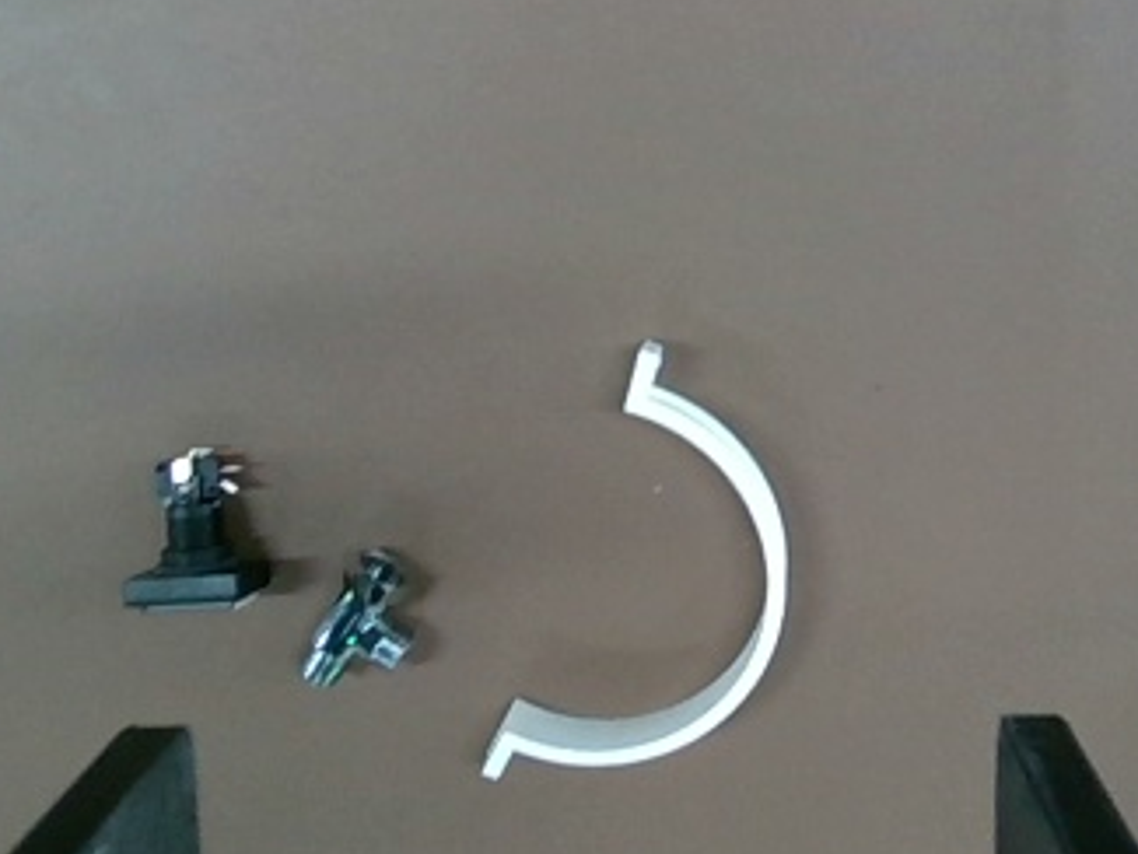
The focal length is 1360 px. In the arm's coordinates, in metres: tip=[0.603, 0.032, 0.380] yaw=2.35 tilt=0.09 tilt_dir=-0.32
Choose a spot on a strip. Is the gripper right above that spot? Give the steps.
Strip: at (775, 575)
Going straight down, the gripper lands at: (746, 266)
Gap right in the picture ≈ 0.010 m
Gap up in the picture ≈ -0.127 m
Picture right, in the arm's axes = (cos(yaw), sin(yaw)) = (cos(2.35), sin(2.35)) = (-0.703, 0.711)
Picture up, in the arm's axes = (-sin(yaw), cos(yaw)) = (-0.711, -0.703)
Move = gap right × picture right + gap up × picture up = 0.010 × (-0.703, 0.711) + (-0.127) × (-0.711, -0.703) = (0.083, 0.096) m
Target = tip + move = (0.603, 0.032) + (0.083, 0.096) = (0.686, 0.128) m
Length of the move = √(0.083² + 0.096²) = 0.127 m
Lined up (within 0.02 m)? 0.127 ≥ 0.02, so no
